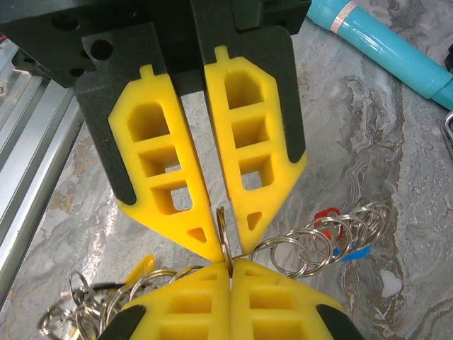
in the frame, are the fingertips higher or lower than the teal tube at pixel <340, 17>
lower
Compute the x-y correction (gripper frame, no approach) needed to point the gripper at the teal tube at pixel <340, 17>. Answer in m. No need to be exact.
right 0.13 m, up 0.10 m
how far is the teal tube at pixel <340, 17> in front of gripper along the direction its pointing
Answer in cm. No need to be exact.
~29 cm
